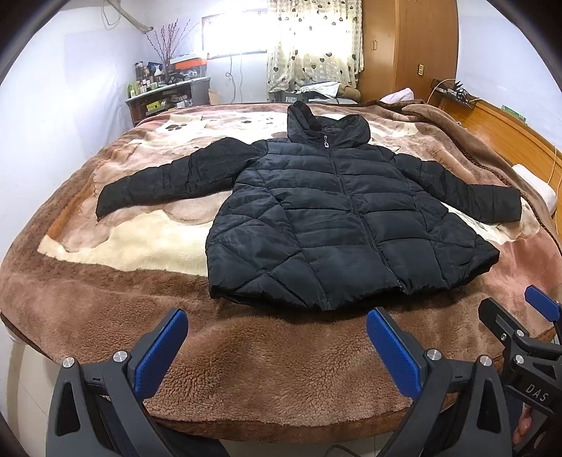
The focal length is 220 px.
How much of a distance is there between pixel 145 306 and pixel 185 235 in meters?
0.15

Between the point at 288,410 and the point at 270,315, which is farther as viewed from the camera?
the point at 270,315

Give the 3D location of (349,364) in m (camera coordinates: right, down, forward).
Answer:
(0.078, 0.131, 0.204)

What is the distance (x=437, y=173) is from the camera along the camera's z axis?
47.2cm

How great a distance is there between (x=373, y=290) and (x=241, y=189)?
309mm

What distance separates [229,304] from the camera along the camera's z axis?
0.27 metres

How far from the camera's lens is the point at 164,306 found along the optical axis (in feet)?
0.82

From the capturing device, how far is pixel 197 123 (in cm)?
87.8

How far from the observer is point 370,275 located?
24.6cm

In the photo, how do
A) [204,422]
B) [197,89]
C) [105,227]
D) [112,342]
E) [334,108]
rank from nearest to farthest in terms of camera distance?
1. [204,422]
2. [112,342]
3. [105,227]
4. [334,108]
5. [197,89]

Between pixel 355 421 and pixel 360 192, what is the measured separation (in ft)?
1.31

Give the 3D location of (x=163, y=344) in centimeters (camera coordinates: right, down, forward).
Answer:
(-5.1, 4.4, 7.9)

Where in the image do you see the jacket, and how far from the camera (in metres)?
(337, 225), 0.332 metres

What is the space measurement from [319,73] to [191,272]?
2.13 m

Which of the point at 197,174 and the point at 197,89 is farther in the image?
the point at 197,89

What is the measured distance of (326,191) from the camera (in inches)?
16.13

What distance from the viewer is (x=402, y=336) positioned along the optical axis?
0.257ft

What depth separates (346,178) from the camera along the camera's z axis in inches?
17.92
